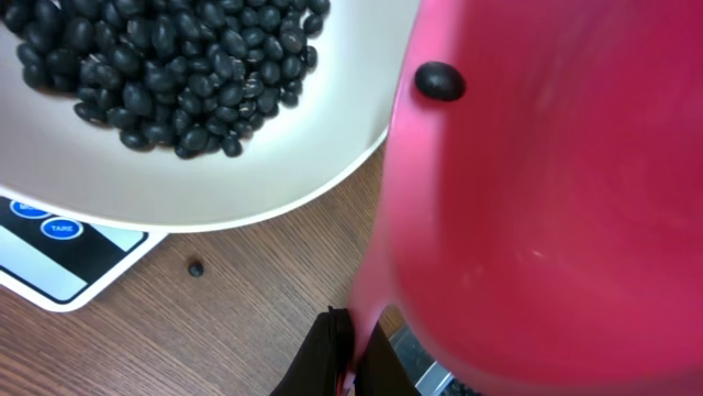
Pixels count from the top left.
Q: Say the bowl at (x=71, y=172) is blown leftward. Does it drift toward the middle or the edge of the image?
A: the edge
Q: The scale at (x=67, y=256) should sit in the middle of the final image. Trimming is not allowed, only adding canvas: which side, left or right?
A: left
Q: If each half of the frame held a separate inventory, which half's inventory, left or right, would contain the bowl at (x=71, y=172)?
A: left
